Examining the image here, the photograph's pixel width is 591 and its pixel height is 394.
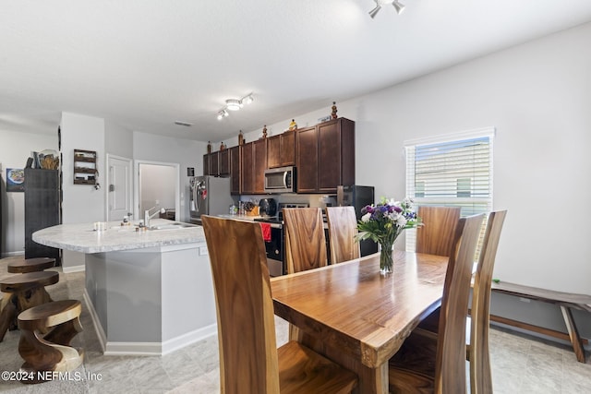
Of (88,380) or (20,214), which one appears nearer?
(88,380)

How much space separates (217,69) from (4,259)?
229 inches

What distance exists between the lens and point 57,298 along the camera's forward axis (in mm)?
3145

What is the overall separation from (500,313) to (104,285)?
3.49 m

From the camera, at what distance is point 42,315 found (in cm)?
173

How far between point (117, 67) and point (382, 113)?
307cm

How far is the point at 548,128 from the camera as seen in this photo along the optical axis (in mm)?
2262

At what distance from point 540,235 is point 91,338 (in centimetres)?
397

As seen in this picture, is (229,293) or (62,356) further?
(62,356)

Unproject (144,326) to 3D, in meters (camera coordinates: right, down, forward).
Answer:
(-1.17, 1.01, 2.06)

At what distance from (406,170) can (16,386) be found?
3798mm

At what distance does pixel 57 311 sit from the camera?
1772 millimetres

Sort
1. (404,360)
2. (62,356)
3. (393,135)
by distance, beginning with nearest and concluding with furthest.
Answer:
(404,360)
(62,356)
(393,135)

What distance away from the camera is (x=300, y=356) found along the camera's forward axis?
1.23m

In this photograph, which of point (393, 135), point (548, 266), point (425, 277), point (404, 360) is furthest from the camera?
point (393, 135)

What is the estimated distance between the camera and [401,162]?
3227mm

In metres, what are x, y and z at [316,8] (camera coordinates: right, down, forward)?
(0.15, -1.37, 1.92)

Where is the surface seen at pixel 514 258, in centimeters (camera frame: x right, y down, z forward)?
(202, 57, 243)

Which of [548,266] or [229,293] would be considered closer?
[229,293]

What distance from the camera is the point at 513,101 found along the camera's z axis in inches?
95.8

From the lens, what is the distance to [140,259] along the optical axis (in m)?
2.03

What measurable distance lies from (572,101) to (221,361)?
314 centimetres

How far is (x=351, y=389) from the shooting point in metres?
1.07
